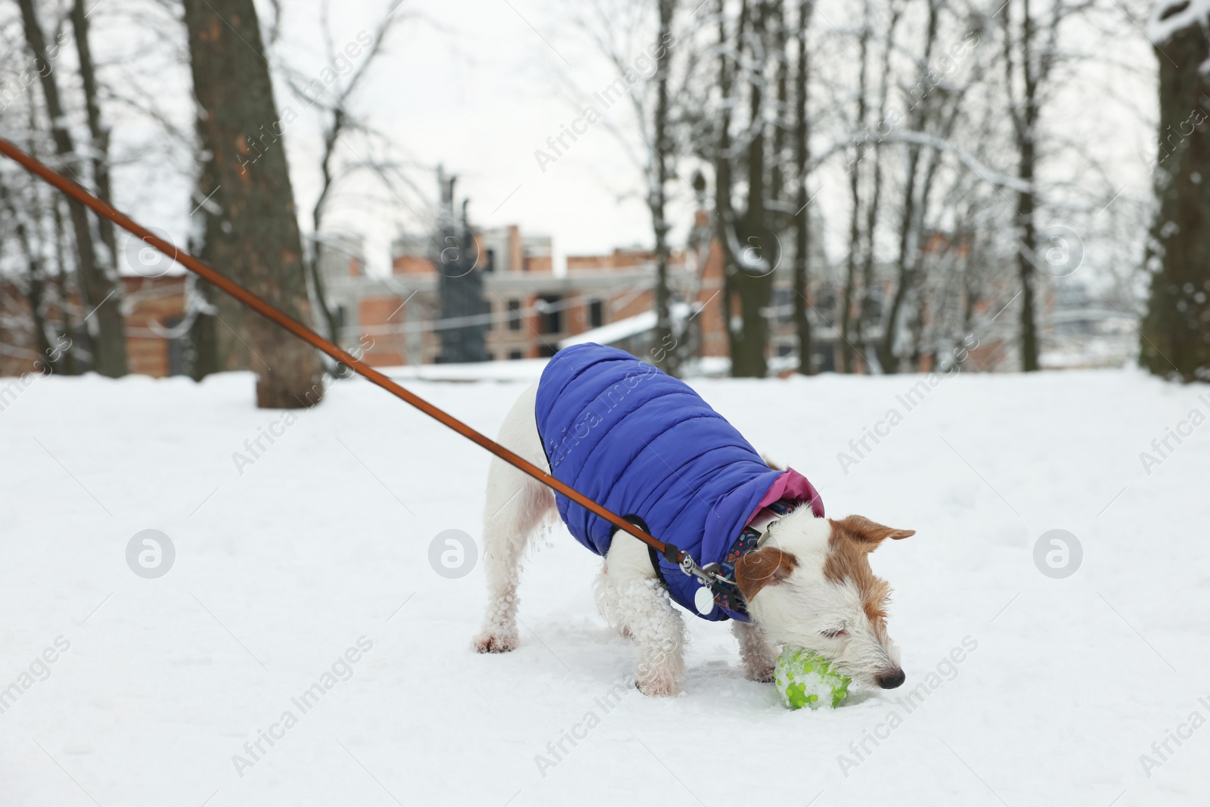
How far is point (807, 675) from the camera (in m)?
3.025
